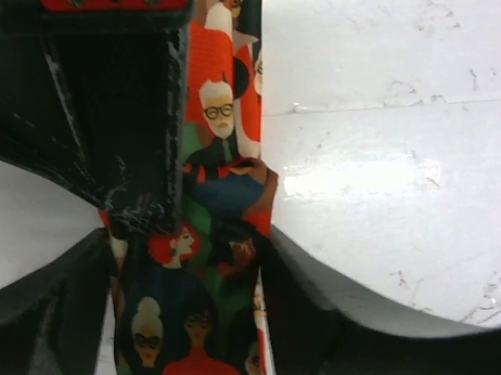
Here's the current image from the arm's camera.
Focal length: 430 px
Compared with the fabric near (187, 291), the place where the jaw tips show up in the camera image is higher.
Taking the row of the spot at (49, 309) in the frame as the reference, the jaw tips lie above it.
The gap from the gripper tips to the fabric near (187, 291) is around 26 millimetres.
